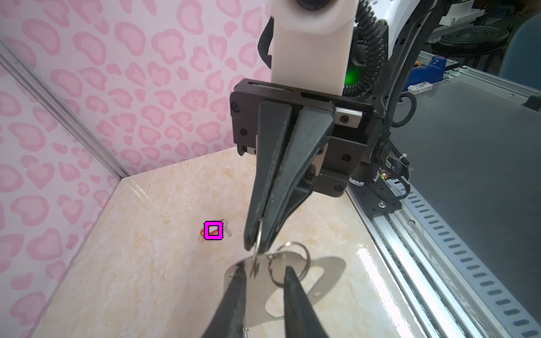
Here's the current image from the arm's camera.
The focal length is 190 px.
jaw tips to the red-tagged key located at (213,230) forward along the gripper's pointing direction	10.9in.
